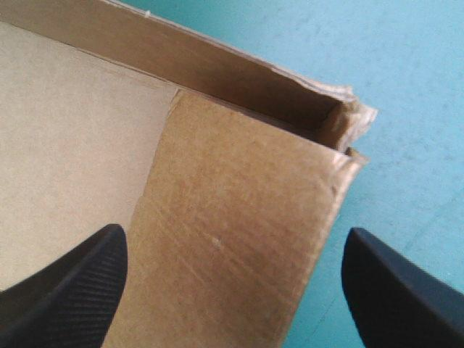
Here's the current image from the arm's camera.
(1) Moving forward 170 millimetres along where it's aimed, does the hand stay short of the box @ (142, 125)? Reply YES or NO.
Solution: NO
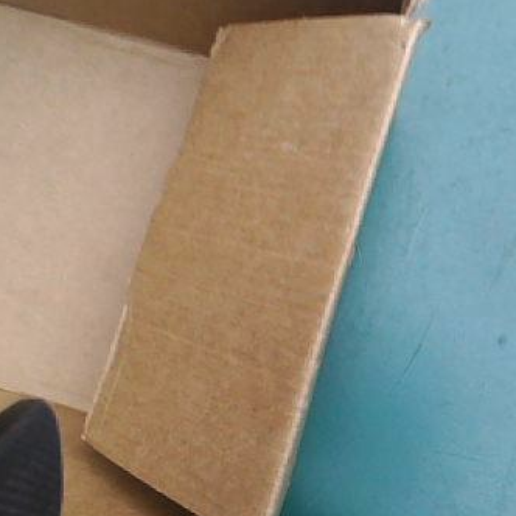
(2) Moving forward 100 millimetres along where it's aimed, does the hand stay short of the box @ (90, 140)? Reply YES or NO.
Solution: YES
